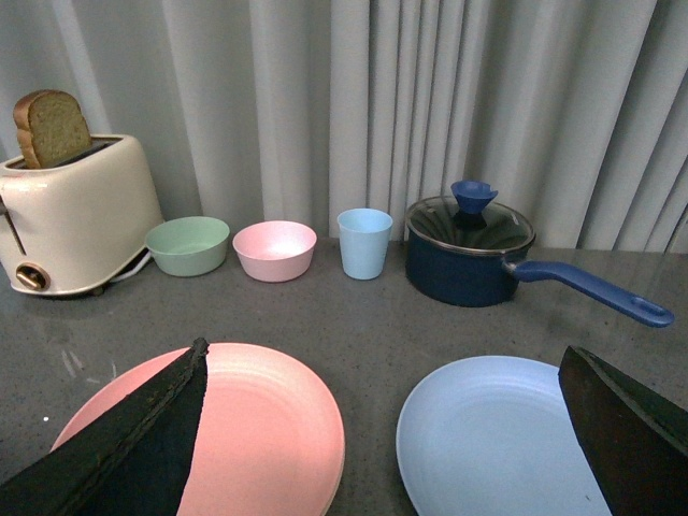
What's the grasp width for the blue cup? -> 63 millimeters
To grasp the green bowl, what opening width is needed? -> 108 millimeters
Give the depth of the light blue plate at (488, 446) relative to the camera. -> 370 millimeters
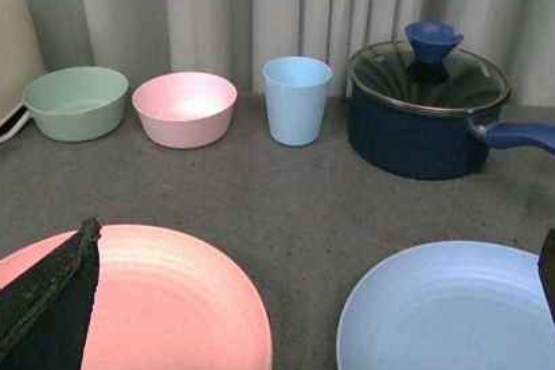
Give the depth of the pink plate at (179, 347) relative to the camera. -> 365 millimeters
